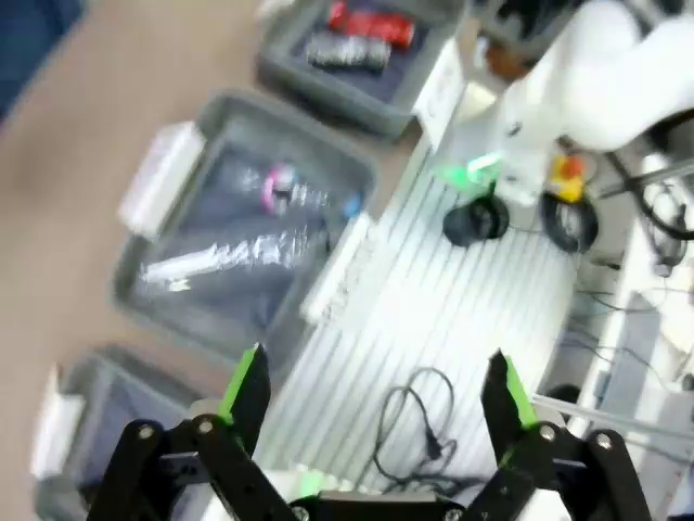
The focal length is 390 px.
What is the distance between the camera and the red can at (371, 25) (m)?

approximately 0.519 m

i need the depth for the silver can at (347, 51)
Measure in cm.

approximately 50.2 cm

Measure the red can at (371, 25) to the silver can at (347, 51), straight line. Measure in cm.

approximately 7.2 cm

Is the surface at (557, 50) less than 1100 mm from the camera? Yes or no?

yes

